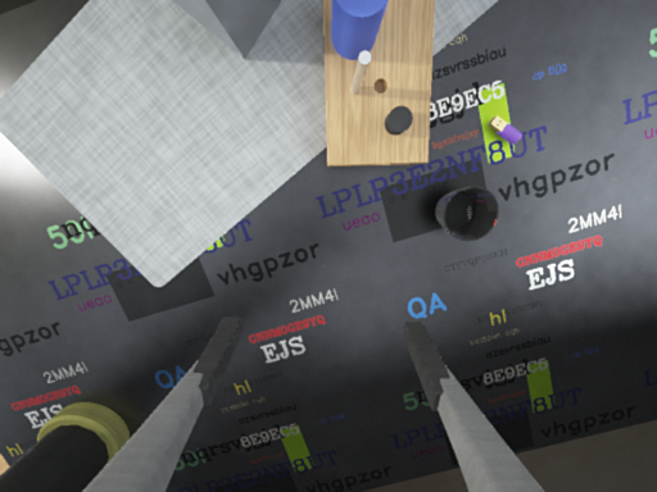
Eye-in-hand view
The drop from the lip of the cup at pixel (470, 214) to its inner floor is 3.1 centimetres.
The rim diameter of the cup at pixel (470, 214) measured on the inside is 4.5 centimetres.
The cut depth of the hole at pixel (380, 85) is 1.0 centimetres.
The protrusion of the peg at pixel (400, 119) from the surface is 1.6 centimetres.
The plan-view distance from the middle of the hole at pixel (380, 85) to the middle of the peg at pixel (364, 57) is 2.1 centimetres.
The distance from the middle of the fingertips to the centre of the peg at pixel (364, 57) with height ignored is 14.3 centimetres.
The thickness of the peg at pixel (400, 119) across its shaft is 2.0 centimetres.
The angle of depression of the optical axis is 77°.
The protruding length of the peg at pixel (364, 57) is 6.1 centimetres.
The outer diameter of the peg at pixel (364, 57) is 0.7 centimetres.
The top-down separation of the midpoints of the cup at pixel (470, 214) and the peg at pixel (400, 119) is 10.0 centimetres.
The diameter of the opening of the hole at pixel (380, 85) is 1.1 centimetres.
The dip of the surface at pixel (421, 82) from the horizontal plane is 0°.
